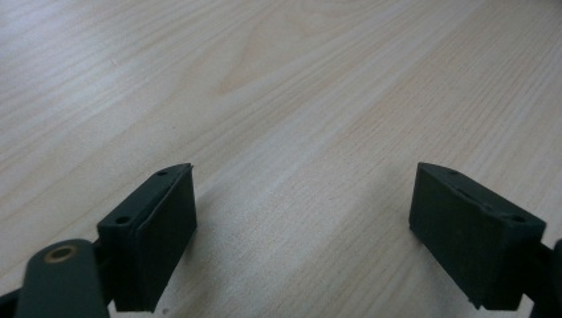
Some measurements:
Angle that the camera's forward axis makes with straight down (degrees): 29
